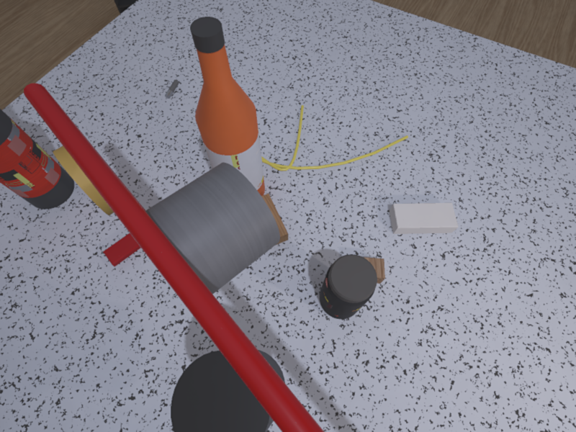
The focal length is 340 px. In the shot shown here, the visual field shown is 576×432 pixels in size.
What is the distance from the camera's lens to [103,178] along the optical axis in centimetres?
24.6

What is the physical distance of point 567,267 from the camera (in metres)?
0.53

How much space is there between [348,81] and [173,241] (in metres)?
0.59

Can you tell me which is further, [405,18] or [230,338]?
[405,18]

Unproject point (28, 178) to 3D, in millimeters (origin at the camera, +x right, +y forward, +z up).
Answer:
(-384, 503, 56)

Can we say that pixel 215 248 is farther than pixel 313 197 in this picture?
No

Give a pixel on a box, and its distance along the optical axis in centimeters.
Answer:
(423,218), 53.9 centimeters

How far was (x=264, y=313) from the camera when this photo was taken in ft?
1.64

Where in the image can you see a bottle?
[225,107]

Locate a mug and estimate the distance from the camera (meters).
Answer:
(217,225), 0.257 meters

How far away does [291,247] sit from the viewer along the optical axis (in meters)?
0.54

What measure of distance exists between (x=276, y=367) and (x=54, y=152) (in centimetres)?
28.2

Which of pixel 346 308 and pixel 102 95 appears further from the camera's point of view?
pixel 102 95

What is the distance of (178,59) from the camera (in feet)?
2.41

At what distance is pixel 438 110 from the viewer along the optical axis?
671mm

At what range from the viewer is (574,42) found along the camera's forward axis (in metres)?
1.79

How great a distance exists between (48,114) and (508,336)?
0.60 meters

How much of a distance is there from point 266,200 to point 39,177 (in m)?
0.35

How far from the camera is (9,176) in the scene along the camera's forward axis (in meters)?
0.48

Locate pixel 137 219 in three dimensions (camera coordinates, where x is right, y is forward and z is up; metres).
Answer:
(-0.102, 0.231, -0.003)
